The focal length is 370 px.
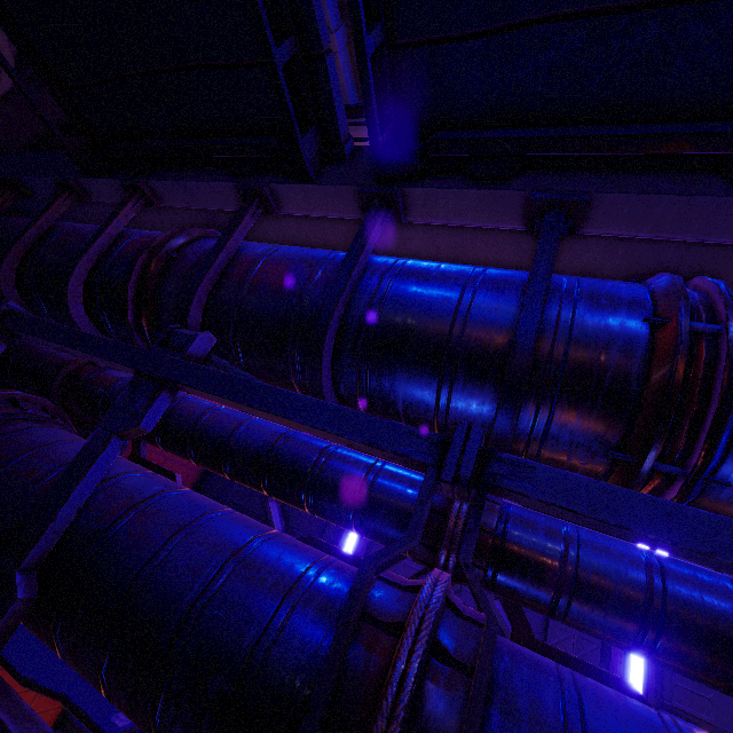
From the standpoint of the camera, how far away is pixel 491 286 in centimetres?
289

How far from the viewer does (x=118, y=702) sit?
2.29 meters

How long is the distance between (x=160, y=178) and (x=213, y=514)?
161 inches

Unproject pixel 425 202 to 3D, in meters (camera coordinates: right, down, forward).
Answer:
(0.54, -1.50, 3.34)

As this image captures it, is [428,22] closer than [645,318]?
No

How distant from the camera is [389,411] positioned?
3.24 meters

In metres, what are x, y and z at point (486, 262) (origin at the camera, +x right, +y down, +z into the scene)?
(1.23, -1.06, 3.76)

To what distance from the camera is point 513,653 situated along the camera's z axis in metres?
2.13

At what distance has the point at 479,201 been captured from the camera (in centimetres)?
313

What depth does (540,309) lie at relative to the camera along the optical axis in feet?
8.19

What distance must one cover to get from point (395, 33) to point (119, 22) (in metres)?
2.86

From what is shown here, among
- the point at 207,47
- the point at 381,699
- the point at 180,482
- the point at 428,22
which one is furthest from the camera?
the point at 180,482

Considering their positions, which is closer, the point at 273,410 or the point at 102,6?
the point at 273,410

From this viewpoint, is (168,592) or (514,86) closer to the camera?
(168,592)

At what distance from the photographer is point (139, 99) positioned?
420cm

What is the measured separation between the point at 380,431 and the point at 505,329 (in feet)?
4.01

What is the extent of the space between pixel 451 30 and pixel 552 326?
2.27 metres

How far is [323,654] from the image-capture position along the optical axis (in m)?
2.00

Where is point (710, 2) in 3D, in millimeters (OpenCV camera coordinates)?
(1983, -2095, 2111)

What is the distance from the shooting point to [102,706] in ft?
15.5

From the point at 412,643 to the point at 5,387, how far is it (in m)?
10.1

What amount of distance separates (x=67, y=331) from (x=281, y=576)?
3.10 m

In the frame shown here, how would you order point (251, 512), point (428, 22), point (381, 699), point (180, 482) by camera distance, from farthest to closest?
point (251, 512) → point (180, 482) → point (428, 22) → point (381, 699)
